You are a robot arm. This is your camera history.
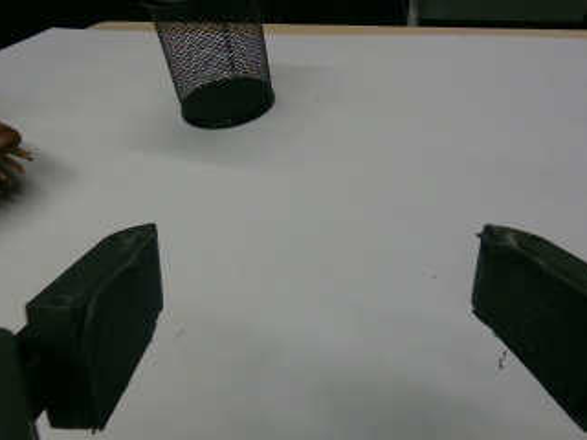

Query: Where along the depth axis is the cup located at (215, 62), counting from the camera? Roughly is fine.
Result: The camera is separated from the cup located at (215, 62) by 29cm.
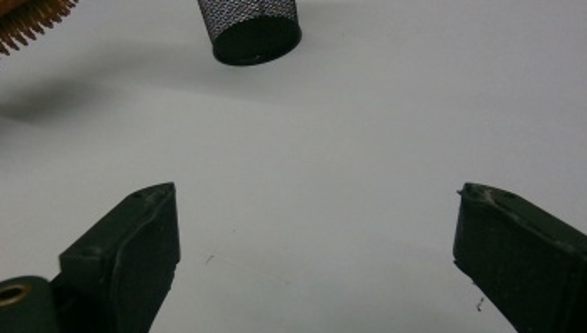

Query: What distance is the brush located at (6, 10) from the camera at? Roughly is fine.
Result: The distance between the lens and the brush located at (6, 10) is 24cm.
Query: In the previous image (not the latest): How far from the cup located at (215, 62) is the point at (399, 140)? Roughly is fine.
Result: The 3D distance between the point at (399, 140) and the cup located at (215, 62) comes to 14cm.
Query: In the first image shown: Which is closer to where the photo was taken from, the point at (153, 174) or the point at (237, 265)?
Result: Between the point at (153, 174) and the point at (237, 265), the one closer to the camera is the point at (237, 265).
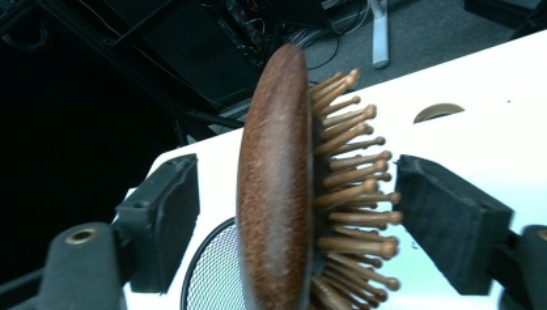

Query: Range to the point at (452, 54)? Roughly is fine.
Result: The camera is separated from the point at (452, 54) by 109cm.
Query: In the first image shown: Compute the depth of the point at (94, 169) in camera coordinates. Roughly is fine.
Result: Measured from the camera, the point at (94, 169) is 30cm away.
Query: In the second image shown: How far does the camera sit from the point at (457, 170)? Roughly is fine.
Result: Seen from the camera, the point at (457, 170) lies at a depth of 19cm.
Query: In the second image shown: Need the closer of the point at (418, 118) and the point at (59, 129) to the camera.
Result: In the depth comparison of the point at (418, 118) and the point at (59, 129), the closer one is the point at (418, 118).
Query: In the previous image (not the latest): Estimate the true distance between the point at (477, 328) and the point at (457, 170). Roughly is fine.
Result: The point at (477, 328) and the point at (457, 170) sit about 8cm from each other.
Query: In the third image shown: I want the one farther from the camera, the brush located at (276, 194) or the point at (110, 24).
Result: Looking at the brush located at (276, 194) and the point at (110, 24), the one further back is the point at (110, 24).
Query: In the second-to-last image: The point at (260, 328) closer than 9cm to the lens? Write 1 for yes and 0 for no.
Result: 0
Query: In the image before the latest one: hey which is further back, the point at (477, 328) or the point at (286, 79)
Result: Of the point at (477, 328) and the point at (286, 79), the one sitting further away is the point at (286, 79).
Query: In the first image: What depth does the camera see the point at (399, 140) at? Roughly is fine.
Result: In camera coordinates, the point at (399, 140) has a depth of 28cm.
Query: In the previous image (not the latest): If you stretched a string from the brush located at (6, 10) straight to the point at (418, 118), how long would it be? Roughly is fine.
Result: The distance separating the brush located at (6, 10) and the point at (418, 118) is roughly 28cm.
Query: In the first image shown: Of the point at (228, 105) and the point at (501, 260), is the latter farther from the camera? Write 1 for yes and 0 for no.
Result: 0
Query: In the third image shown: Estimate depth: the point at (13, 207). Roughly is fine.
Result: The point at (13, 207) is at a depth of 101cm.
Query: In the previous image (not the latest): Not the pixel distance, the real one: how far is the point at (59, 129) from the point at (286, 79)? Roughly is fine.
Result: The real-world distance between the point at (59, 129) and the point at (286, 79) is approximately 19cm.
